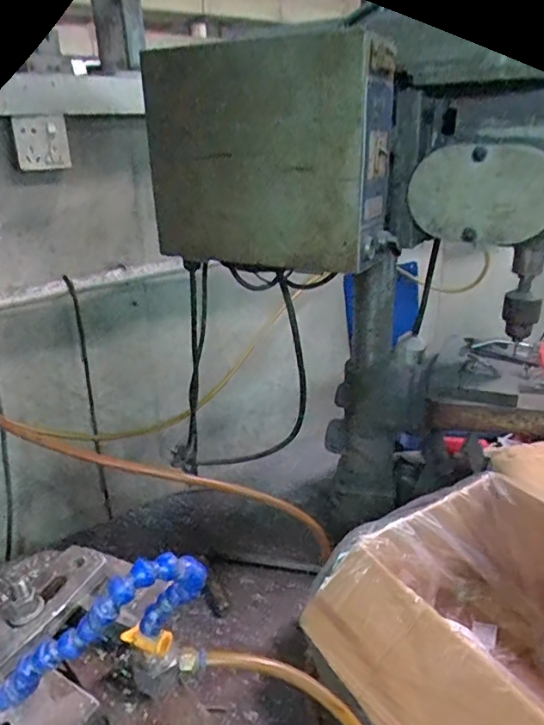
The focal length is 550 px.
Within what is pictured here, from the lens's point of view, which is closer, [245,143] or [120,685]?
[120,685]

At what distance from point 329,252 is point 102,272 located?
0.552 meters

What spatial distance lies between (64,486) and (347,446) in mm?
615

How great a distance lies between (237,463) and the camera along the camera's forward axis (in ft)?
3.850

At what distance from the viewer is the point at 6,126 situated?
2.885 feet

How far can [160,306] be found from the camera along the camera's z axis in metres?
1.164

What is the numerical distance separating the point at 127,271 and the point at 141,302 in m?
0.080

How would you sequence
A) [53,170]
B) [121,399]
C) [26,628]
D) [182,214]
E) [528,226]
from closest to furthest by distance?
[26,628], [528,226], [182,214], [53,170], [121,399]

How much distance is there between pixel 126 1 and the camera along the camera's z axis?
1117 mm

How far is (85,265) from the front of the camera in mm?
1064

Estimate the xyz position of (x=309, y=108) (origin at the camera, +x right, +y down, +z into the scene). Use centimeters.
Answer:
(4.2, -28.6, 61.4)

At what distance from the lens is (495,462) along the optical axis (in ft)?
3.504

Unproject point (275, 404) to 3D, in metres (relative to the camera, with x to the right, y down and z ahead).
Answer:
(0.010, 0.110, 1.431)

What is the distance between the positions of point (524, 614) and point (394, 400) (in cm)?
36.9

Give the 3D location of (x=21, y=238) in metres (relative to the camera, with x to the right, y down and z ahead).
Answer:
(-0.452, -0.223, 0.983)

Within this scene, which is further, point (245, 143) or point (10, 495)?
point (10, 495)

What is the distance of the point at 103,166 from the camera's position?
100.7 cm

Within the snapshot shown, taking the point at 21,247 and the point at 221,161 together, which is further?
the point at 21,247

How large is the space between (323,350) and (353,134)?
83.0cm

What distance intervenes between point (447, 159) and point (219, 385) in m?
0.808

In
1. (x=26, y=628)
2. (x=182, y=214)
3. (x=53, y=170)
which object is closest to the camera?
(x=26, y=628)

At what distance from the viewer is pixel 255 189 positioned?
685 millimetres

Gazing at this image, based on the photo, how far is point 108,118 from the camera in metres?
0.967
